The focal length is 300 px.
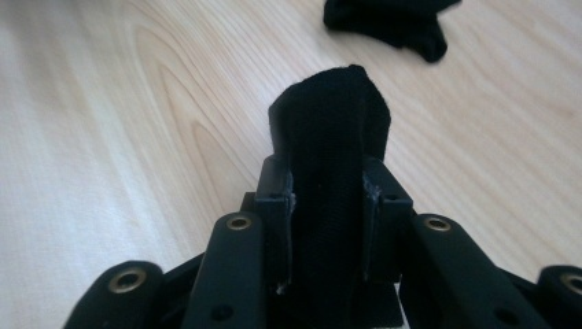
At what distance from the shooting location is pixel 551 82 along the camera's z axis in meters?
0.216

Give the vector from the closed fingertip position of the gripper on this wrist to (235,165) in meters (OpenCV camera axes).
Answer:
(-0.038, -0.006, 0.045)

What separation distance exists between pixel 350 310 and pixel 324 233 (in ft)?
0.078

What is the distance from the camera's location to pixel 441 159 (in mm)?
174

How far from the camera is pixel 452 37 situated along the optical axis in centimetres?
22.6

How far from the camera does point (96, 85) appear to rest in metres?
0.168

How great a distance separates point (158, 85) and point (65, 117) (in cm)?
5.0

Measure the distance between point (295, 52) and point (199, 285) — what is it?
0.577 ft

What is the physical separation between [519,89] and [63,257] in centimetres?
28.7

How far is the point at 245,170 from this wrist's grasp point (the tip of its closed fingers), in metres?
0.054

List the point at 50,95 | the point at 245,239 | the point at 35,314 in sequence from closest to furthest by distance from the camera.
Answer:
the point at 245,239
the point at 35,314
the point at 50,95

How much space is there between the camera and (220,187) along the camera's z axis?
0.494ft

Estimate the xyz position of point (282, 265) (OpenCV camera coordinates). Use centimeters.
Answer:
(-0.2, 2.6, 7.6)

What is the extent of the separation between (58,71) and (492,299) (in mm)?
218

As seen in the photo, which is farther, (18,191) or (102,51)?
(102,51)

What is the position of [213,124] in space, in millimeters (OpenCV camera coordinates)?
(-43, -22, 166)

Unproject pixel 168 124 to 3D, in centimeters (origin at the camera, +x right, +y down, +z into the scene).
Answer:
(-6.7, -2.2, 16.3)

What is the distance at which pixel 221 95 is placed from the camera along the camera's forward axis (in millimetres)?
176

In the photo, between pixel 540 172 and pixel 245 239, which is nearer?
pixel 245 239

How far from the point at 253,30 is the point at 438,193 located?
157 mm

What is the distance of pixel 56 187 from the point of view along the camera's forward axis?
14.0 centimetres

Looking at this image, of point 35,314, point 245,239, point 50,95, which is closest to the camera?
point 245,239

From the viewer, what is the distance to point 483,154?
0.180 m

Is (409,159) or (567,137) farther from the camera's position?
(567,137)

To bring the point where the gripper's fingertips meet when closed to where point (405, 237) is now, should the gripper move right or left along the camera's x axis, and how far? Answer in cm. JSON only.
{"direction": "right", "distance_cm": 1.9}

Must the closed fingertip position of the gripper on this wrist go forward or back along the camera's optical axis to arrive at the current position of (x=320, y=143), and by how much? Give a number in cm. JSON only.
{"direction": "back", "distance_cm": 2.3}

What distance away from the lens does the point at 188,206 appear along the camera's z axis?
14.4 cm
